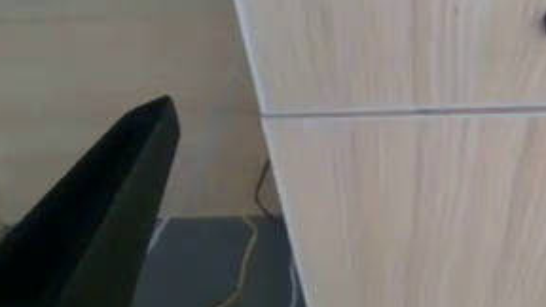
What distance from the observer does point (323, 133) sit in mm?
386

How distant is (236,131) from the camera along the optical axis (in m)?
1.175

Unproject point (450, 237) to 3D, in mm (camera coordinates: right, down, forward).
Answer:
(138, 66, 475)

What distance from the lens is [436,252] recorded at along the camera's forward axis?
0.494 meters

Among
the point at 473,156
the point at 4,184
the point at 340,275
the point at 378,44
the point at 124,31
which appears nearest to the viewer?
the point at 378,44

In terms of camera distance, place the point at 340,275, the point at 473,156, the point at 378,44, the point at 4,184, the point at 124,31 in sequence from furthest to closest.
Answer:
the point at 4,184 > the point at 124,31 > the point at 340,275 > the point at 473,156 > the point at 378,44

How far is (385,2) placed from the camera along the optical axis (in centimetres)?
30.6

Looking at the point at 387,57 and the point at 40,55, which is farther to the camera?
the point at 40,55

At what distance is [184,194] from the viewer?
1.349 metres

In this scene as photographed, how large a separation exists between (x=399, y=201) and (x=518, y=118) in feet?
0.366

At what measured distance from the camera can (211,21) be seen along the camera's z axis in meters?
0.984

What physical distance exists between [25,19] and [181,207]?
51.3 centimetres

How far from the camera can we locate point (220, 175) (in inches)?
50.46

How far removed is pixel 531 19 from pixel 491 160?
117 mm

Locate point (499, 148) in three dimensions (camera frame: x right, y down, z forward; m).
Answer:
(0.146, -0.003, 0.388)

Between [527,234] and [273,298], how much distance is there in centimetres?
83.7

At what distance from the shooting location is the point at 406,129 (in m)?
0.378

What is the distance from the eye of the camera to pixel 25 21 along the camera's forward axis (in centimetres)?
102.8

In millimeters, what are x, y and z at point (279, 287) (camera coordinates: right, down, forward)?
(18, 265, 1261)

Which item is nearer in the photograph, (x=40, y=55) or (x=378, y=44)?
(x=378, y=44)

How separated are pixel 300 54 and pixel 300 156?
8.8 centimetres

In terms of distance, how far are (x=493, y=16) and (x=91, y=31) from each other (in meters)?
0.829

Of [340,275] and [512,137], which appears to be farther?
[340,275]
